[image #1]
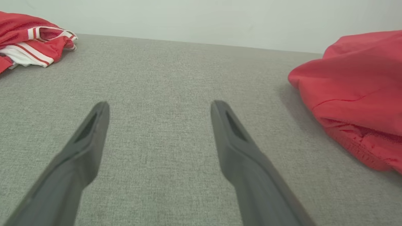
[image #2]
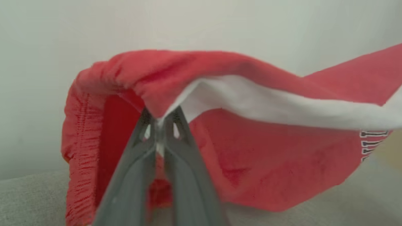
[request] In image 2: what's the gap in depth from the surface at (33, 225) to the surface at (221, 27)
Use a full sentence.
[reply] Seen from the camera, the surface at (221, 27) lies further off than the surface at (33, 225) by about 25.1cm.
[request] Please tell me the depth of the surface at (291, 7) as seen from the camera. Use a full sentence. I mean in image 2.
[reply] From where the picture was taken, the surface at (291, 7) is about 48.7cm away.
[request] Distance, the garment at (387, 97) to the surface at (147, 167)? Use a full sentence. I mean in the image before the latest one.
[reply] The Euclidean distance from the garment at (387, 97) to the surface at (147, 167) measures 24.4cm.
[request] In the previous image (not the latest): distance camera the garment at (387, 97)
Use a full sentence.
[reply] The z-distance from the camera to the garment at (387, 97) is 27.0cm.
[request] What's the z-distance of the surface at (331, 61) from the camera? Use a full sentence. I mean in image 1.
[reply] The z-distance from the camera to the surface at (331, 61) is 29.8cm.
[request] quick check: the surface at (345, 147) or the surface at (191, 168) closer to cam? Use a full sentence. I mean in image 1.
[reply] Of the surface at (345, 147) and the surface at (191, 168), the lower depth value goes to the surface at (191, 168).
